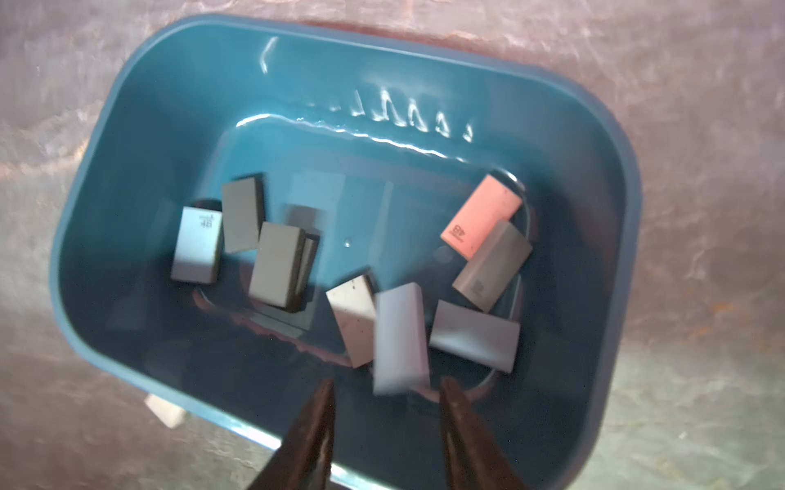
<question>If objects are stored in an array ordered by image column, with index 0 at the left, which gets the last index: the pale grey rectangular eraser @ <279, 252> or the salmon eraser @ <492, 205>? Format: JSON</question>
<answer>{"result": "the salmon eraser"}</answer>
<question>Suppose a detector swapped the horizontal pixel positions of the pale grey rectangular eraser @ <279, 252> and the salmon eraser @ <492, 205>, with x growing rightward. Would the x-value it gives the pale grey rectangular eraser @ <279, 252> be too small or too large? Format: JSON</question>
<answer>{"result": "too large"}</answer>
